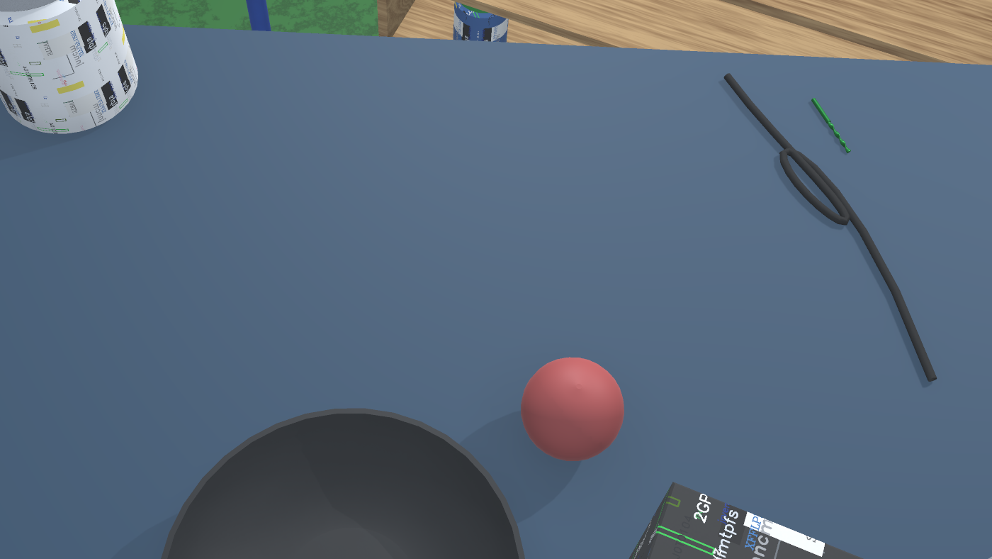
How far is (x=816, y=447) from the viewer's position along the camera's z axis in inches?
23.65

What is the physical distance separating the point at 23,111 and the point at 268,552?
331 mm

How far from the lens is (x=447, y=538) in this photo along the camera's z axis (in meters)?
0.550

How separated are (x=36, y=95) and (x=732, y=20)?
112.7 centimetres

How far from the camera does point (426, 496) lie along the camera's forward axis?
21.96 inches

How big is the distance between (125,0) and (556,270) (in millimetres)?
1325

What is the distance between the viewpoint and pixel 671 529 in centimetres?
35.5

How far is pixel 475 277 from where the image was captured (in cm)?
64.7

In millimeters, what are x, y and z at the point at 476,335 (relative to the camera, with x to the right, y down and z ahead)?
(-12, 33, 626)

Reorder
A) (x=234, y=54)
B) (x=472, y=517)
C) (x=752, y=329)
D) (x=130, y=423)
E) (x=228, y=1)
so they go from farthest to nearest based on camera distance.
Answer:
(x=228, y=1) > (x=234, y=54) > (x=752, y=329) > (x=130, y=423) > (x=472, y=517)

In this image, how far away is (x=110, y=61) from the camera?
0.658 meters

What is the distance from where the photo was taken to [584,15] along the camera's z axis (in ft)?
5.003

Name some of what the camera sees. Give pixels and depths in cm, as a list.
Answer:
- ball (572, 408): 54.5 cm

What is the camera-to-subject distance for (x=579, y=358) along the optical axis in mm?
570

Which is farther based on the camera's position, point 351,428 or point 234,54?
point 234,54

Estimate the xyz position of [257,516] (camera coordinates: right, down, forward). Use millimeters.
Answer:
(-125, 124, 547)

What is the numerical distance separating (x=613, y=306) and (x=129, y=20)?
4.329 ft

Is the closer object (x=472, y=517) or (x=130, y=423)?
(x=472, y=517)
